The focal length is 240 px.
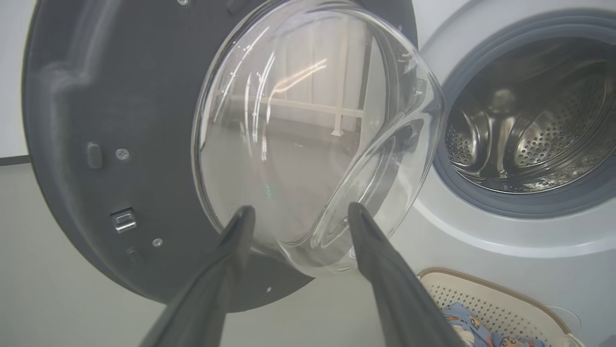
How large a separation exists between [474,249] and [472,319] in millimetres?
153

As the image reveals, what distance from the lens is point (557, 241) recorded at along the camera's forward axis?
0.428m

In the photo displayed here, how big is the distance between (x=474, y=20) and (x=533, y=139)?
1.657ft

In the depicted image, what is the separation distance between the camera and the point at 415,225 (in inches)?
21.11

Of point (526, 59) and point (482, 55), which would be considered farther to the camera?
point (526, 59)

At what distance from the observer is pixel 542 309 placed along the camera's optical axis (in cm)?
45.6

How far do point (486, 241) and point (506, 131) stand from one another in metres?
0.386

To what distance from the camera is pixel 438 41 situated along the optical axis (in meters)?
0.387

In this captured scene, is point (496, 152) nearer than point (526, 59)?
No

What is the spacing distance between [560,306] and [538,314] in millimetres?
50

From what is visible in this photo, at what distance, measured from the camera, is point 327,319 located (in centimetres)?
56.9

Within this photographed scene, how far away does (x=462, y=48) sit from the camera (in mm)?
377

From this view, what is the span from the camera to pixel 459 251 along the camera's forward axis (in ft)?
1.682

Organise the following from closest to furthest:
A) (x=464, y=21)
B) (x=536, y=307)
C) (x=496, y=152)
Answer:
(x=464, y=21)
(x=536, y=307)
(x=496, y=152)

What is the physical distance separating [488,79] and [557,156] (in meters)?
0.300

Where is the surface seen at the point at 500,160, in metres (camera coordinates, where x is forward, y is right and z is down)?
(0.711, 0.591, -0.082)

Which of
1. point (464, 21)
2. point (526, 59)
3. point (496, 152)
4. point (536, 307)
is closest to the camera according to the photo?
point (464, 21)

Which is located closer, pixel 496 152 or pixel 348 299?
pixel 348 299

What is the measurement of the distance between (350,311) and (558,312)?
1.439 feet

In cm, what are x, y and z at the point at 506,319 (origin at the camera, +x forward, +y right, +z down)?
(50.3, 43.8, 29.3)

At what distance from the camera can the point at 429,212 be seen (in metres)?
0.522

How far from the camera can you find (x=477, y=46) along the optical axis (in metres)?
0.366

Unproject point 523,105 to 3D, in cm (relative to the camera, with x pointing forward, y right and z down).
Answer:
(62.6, 59.4, -22.5)
